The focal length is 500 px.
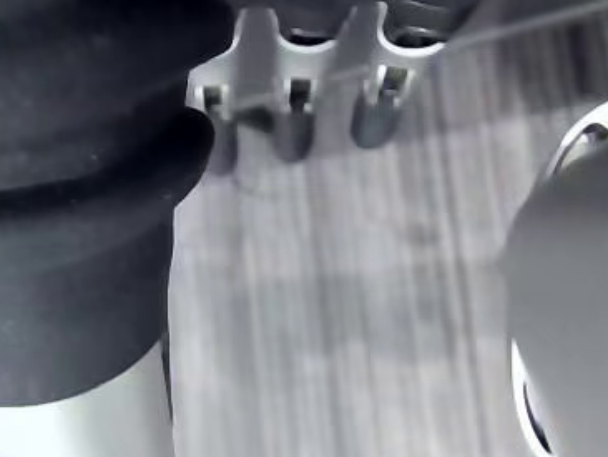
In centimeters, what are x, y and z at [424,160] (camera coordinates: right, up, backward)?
(14.4, 8.3, -62.3)

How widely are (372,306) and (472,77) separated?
300mm

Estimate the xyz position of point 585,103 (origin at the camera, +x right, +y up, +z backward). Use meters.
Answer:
(0.299, 0.135, -0.569)

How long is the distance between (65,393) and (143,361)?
0.014 metres

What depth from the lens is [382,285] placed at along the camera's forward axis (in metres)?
0.645

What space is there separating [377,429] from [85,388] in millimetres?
616

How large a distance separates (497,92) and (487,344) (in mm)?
288

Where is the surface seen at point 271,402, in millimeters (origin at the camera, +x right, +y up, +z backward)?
(-45, -236, -697)

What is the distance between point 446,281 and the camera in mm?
617

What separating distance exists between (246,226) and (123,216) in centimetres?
65.5

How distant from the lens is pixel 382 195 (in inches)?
25.31

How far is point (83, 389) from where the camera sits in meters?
0.083

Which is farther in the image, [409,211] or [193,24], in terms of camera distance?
[409,211]

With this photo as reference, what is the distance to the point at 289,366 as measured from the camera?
27.12 inches

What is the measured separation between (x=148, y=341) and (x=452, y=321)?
1.865 ft

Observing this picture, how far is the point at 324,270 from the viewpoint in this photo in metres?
0.673

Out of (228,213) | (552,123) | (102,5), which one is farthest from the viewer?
(228,213)

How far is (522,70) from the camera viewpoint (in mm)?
592

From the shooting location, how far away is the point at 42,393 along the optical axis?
81 mm

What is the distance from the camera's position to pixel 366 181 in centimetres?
65.0

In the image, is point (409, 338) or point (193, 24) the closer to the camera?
point (193, 24)

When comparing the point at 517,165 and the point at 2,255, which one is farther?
the point at 517,165

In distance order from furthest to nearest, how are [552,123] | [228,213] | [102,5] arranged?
[228,213]
[552,123]
[102,5]
